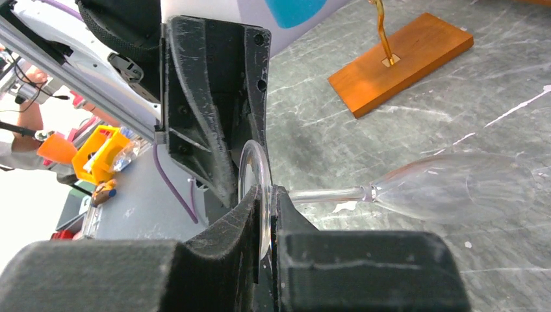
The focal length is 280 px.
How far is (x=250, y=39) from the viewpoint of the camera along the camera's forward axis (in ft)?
0.648

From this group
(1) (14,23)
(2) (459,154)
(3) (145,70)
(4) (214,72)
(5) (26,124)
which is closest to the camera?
(4) (214,72)

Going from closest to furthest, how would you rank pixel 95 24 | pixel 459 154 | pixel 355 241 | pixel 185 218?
pixel 355 241, pixel 95 24, pixel 459 154, pixel 185 218

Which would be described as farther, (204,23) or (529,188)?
(529,188)

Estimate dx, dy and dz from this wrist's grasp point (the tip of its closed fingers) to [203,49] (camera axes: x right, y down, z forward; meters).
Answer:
(-0.044, -0.087, 0.032)

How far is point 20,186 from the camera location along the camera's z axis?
7.704 feet

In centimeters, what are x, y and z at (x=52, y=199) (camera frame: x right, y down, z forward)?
(-204.6, 40.0, 250.6)

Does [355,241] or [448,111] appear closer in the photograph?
[355,241]

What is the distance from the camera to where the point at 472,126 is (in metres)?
0.370

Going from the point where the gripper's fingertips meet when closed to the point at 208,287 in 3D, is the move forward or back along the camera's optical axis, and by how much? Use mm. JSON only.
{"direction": "back", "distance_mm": 107}

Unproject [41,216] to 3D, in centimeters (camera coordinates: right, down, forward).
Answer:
(-201.2, 51.6, 234.4)

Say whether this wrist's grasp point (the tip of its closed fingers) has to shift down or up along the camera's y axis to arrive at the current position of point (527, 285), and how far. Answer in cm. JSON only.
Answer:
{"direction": "down", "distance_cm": 10.3}

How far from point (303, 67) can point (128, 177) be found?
0.592 metres

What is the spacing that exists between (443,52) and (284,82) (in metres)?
0.330

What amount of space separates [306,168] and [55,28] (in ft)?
1.332

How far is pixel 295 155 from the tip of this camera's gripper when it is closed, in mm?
365

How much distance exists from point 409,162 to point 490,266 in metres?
0.152

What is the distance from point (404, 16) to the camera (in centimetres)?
56.2

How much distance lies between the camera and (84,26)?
35.4cm

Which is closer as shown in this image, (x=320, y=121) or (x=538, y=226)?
(x=538, y=226)

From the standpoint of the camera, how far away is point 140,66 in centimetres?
27.3

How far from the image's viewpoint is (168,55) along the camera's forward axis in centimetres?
18.6

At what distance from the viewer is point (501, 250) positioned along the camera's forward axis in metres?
0.284

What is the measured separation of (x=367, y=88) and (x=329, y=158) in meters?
0.138

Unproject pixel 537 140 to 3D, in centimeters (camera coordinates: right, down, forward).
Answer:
(29.5, -1.6, 32.1)

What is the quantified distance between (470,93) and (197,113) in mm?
393

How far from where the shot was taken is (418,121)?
1.366 feet
